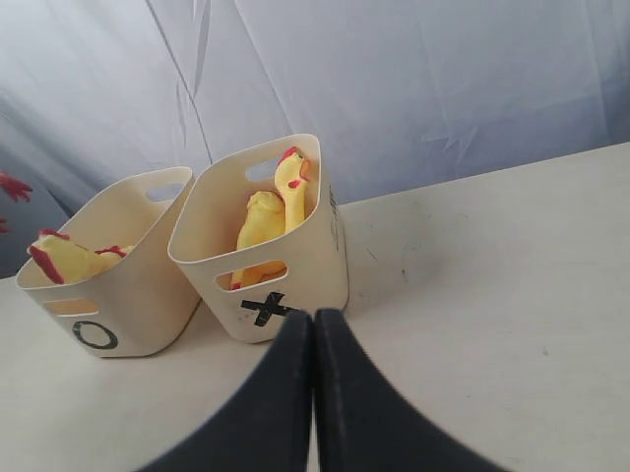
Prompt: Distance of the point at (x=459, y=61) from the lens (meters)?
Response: ~0.733 meters

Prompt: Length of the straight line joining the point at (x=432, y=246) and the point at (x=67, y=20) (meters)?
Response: ~0.691 meters

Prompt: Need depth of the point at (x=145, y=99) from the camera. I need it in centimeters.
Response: ~87.5 centimeters

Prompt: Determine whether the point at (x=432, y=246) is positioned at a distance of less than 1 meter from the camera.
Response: yes

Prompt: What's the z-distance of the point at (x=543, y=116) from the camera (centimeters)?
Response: ~76.4 centimeters

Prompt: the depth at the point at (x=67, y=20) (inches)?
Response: ~31.7 inches

